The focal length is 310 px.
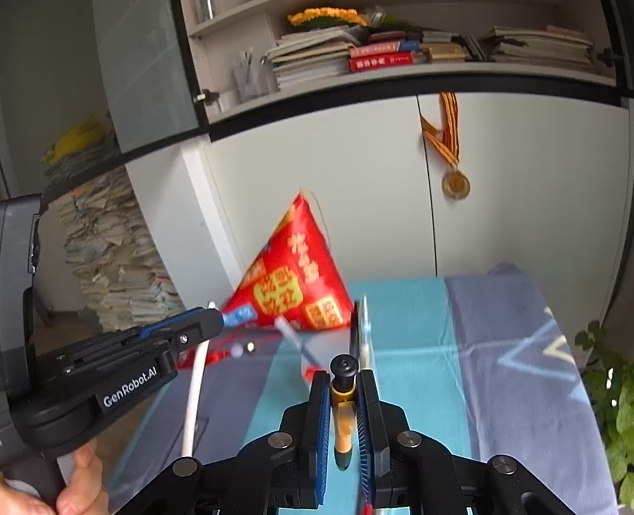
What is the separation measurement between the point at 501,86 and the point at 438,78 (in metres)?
0.14

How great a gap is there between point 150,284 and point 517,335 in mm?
1200

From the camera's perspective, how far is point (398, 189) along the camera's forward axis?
2.167 ft

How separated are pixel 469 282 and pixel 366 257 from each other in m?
0.32

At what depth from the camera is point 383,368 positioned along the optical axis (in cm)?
36.1

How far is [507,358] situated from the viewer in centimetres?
31.5

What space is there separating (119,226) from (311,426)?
3.960 ft

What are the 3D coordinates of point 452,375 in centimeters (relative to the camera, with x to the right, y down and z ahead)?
(15.9, 13.6, 32.2)

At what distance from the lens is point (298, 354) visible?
1.392 feet

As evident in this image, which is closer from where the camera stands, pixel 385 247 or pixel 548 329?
pixel 548 329

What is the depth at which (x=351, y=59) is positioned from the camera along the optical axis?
0.57 metres

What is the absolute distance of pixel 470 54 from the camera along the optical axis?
23.52 inches

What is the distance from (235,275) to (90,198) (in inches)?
30.06

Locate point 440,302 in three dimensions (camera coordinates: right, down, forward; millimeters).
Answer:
(188, 67, 447)

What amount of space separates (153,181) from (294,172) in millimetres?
390

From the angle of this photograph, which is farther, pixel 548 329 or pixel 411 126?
pixel 411 126

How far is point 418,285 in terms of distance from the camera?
50.3 centimetres

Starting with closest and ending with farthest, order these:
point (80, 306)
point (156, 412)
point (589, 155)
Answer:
point (156, 412) → point (589, 155) → point (80, 306)

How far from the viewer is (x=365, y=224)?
722 mm

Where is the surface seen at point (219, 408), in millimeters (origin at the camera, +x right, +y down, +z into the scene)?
(-133, 194, 362)

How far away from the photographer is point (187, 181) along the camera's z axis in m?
0.72

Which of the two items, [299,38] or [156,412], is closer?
[156,412]

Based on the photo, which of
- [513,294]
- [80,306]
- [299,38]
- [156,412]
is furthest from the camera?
[80,306]
